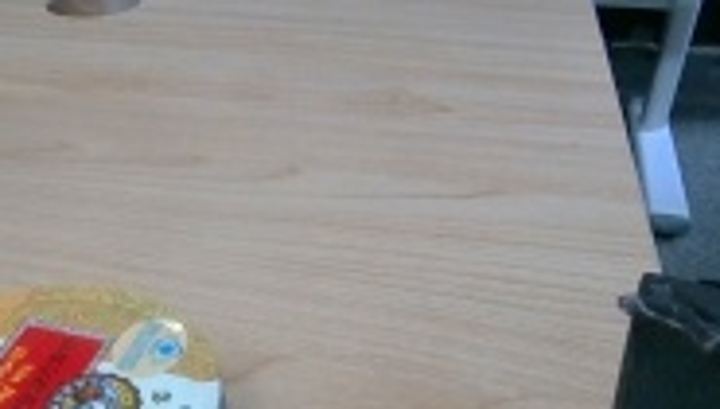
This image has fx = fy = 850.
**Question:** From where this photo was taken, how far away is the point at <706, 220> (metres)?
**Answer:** 1.44 m.

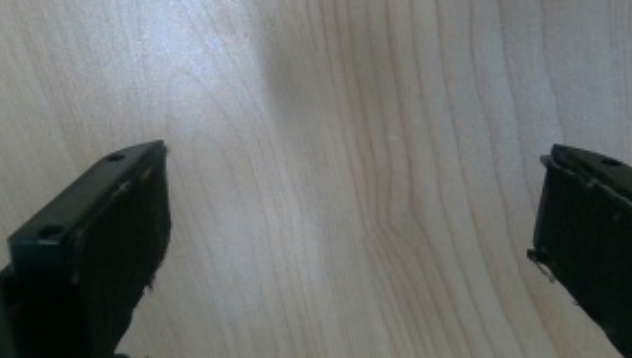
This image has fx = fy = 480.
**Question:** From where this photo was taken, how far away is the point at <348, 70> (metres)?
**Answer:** 0.15 m.

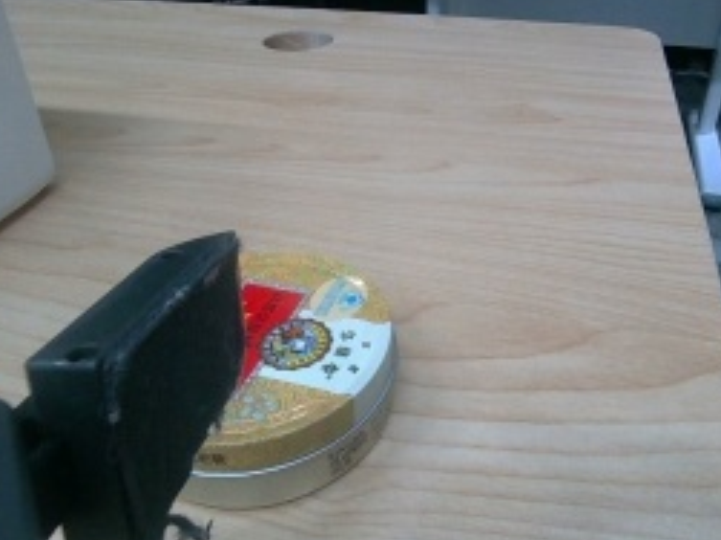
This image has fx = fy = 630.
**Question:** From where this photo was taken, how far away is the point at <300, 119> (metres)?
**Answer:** 0.33 m.

